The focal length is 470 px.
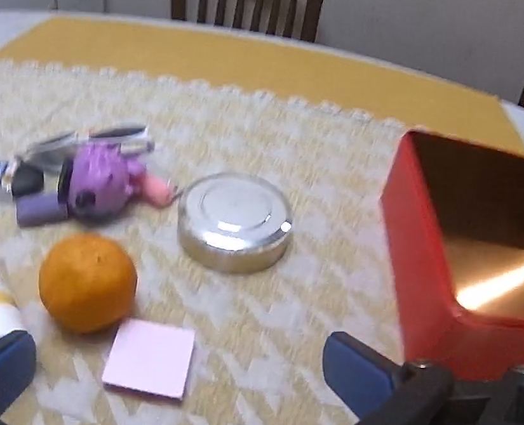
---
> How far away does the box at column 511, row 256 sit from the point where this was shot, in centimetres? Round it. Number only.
35
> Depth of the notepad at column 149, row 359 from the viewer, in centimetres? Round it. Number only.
22
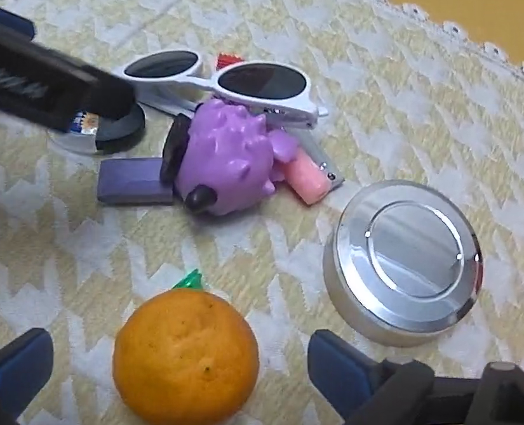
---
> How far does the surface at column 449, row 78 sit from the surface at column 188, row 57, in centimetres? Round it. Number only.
18
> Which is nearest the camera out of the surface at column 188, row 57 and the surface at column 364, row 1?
surface at column 188, row 57
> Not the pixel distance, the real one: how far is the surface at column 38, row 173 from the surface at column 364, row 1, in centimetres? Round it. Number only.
26
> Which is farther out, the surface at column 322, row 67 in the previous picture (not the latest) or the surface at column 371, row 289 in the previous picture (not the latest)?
surface at column 322, row 67 in the previous picture (not the latest)
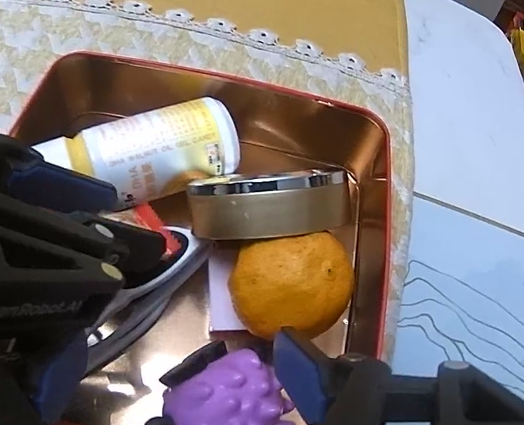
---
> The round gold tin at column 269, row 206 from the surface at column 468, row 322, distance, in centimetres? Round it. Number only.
15
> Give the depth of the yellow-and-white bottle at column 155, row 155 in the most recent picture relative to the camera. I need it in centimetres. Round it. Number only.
22
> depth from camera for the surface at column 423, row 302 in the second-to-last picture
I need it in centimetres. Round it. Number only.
19
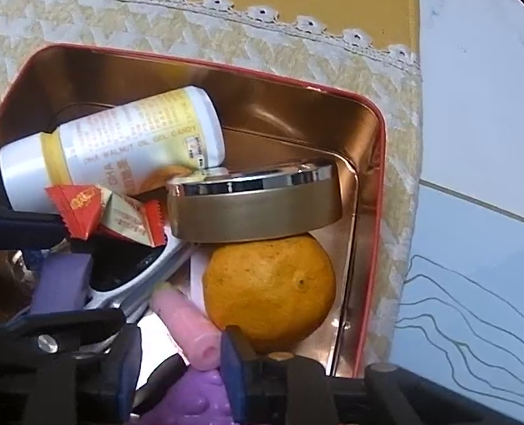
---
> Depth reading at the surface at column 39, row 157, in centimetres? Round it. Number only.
19
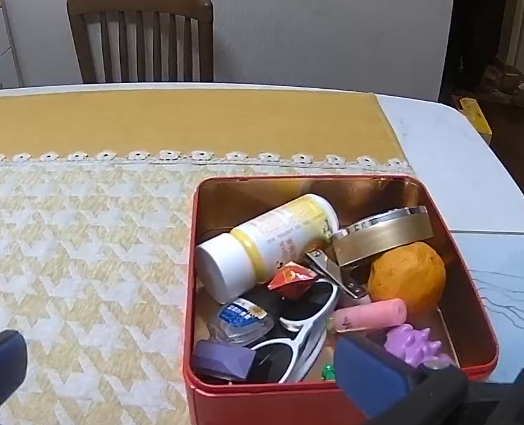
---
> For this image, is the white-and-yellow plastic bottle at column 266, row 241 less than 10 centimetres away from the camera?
Nope
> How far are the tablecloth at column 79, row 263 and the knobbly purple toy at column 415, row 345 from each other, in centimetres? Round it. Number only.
26
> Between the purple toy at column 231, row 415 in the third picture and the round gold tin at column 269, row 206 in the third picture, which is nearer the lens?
purple toy
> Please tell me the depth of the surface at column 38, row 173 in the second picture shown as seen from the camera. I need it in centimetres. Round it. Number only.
22
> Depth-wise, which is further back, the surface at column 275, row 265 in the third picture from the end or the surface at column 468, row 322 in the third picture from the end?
surface at column 468, row 322 in the third picture from the end
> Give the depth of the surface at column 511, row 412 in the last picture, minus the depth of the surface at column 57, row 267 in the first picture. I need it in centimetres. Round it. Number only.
-15
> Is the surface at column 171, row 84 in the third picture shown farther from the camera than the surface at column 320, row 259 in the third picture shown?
Yep
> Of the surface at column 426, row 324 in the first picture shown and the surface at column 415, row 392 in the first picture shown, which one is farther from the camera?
surface at column 426, row 324 in the first picture shown
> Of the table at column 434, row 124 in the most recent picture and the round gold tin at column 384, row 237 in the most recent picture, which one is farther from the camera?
table
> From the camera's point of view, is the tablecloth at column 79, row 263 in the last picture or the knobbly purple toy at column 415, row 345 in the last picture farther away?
tablecloth
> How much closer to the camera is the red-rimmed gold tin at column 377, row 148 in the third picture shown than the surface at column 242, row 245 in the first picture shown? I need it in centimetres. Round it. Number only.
5
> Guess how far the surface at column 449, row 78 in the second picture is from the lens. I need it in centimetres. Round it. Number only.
30
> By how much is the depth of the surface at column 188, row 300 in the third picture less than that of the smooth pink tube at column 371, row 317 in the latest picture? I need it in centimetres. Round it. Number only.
5
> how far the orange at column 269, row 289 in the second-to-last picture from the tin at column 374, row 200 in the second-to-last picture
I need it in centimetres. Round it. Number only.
7
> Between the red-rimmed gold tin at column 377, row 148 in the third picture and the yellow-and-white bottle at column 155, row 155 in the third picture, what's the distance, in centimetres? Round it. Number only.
11
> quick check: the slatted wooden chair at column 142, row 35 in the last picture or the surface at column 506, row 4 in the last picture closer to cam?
slatted wooden chair at column 142, row 35 in the last picture
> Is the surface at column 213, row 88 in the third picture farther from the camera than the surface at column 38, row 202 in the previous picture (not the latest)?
Yep
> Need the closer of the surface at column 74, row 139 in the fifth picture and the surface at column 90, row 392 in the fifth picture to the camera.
surface at column 90, row 392 in the fifth picture
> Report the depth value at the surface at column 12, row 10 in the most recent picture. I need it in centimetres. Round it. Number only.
112
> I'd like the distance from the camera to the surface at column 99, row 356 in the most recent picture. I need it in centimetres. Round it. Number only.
29
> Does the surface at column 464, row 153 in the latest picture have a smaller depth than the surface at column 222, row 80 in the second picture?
Nope
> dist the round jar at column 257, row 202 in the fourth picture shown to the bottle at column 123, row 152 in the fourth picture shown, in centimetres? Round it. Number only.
7
